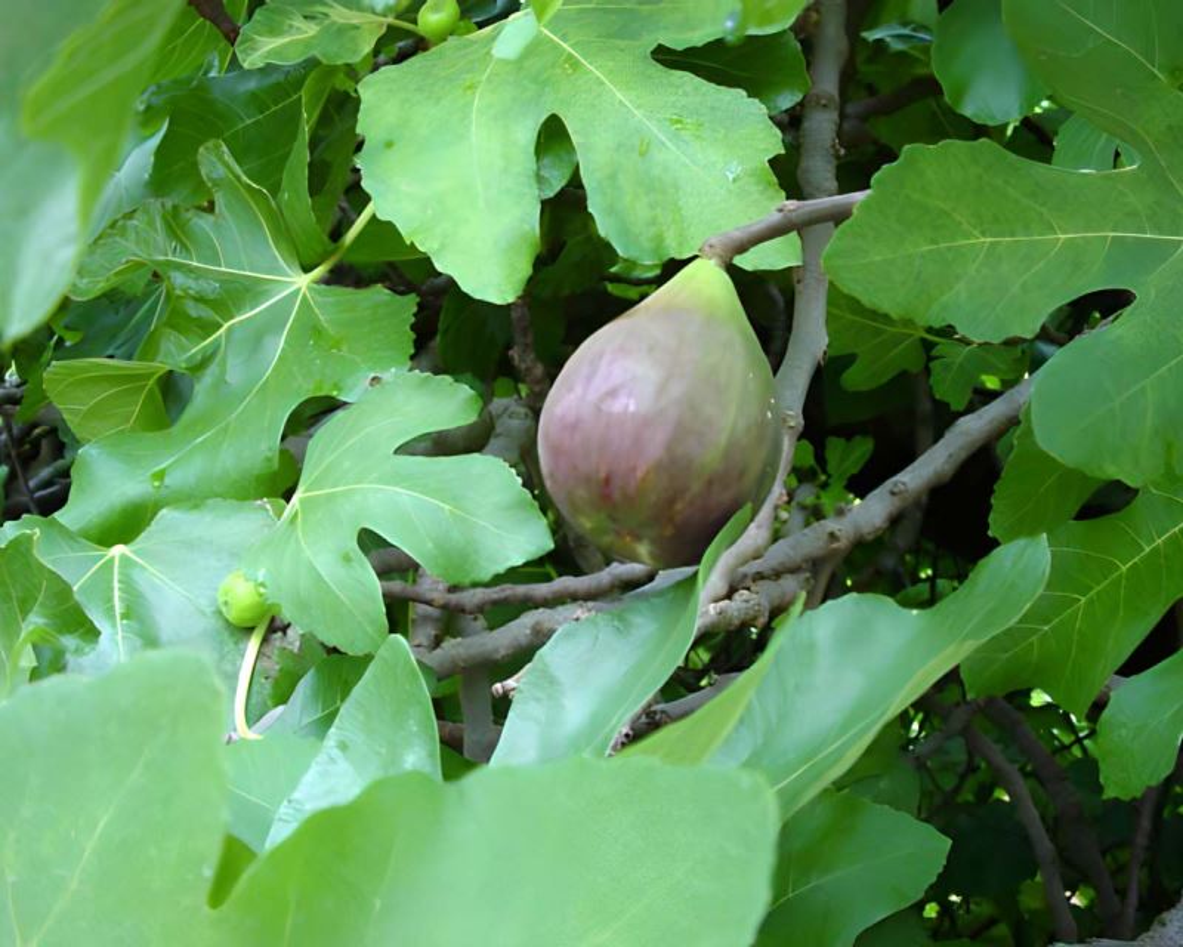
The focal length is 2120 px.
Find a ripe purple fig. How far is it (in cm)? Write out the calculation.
Location: (663, 422)
Endpoints: (612, 555), (719, 268)
Size in pixels = √((719 - 612)² + (555 - 268)²) = 306 px
Physical size ≈ 6.5 cm
Distance from the camera = focal length × physical size / size in pixels = 2120 × 6.5 / 306 = 45.0 cm
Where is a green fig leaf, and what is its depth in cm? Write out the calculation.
Location: (231, 355)
Endpoints: (127, 539), (290, 243)
Size in pixels = √((290 - 127)² + (539 - 243)²) = 338 px
Physical size ≈ 10.2 cm
Distance from the camera = focal length × physical size / size in pixels = 2120 × 10.2 / 338 = 64.0 cm
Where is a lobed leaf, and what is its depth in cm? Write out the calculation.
Location: (394, 506)
Endpoints: (269, 595), (485, 456)
Size in pixels = √((485 - 269)² + (595 - 456)²) = 257 px
Physical size ≈ 6.8 cm
Distance from the camera = focal length × physical size / size in pixels = 2120 × 6.8 / 257 = 56.1 cm
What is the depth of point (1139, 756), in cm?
55.1
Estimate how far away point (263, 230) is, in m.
0.651
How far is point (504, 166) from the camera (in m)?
0.560
